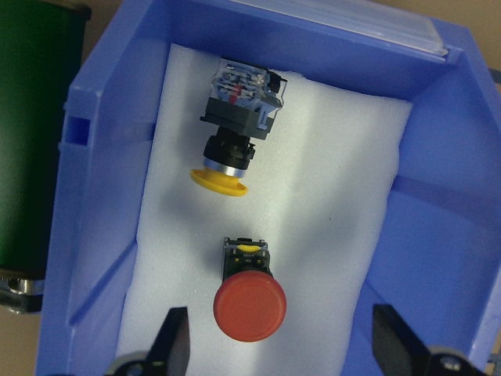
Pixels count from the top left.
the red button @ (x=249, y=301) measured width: 37 millimetres
